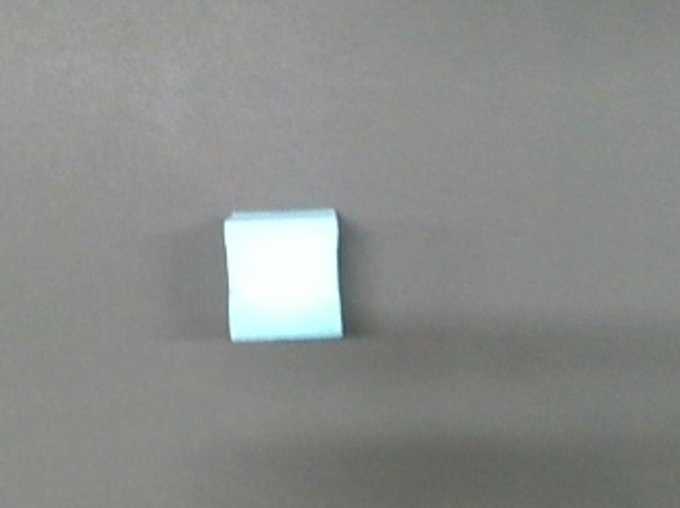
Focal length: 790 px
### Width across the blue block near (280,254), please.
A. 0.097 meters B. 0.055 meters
B

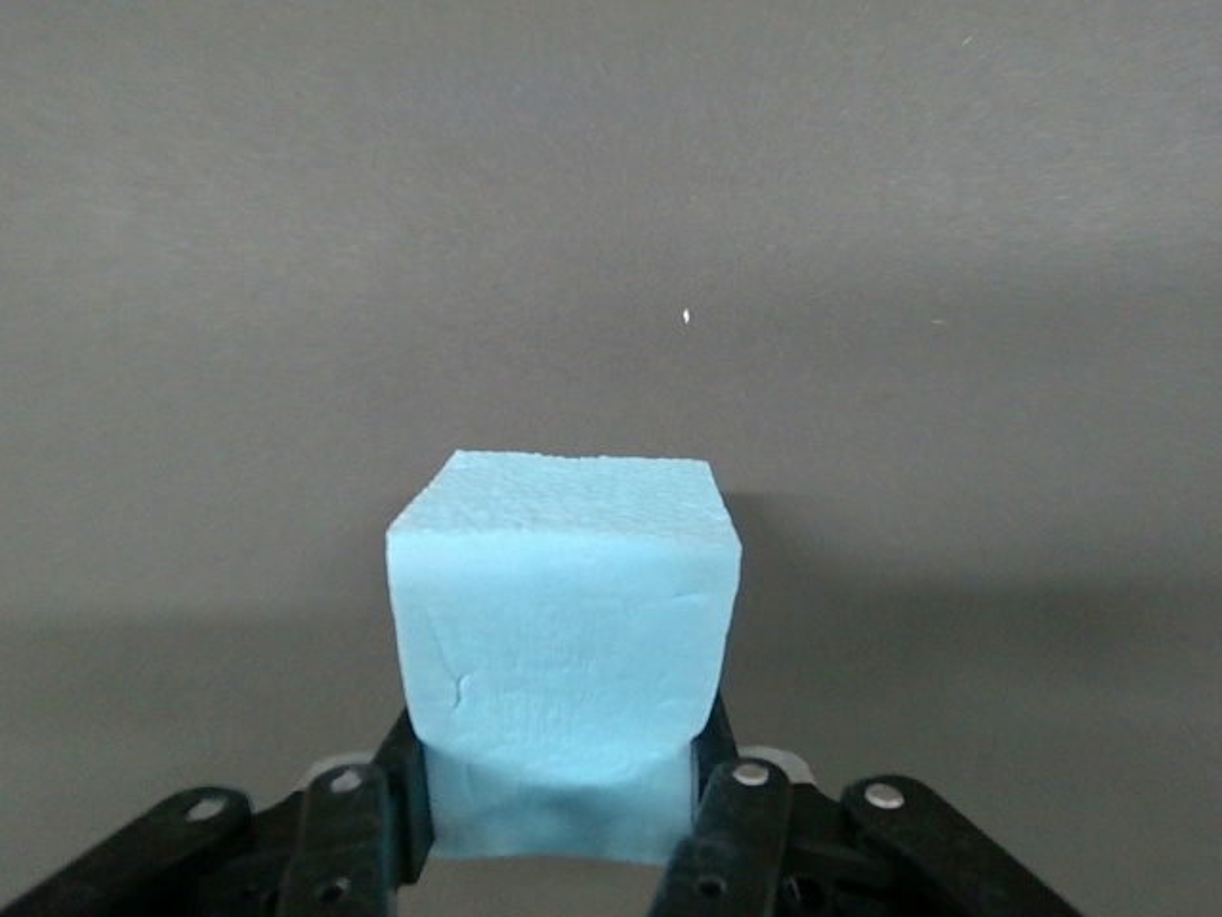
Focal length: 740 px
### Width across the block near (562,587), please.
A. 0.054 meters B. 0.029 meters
A

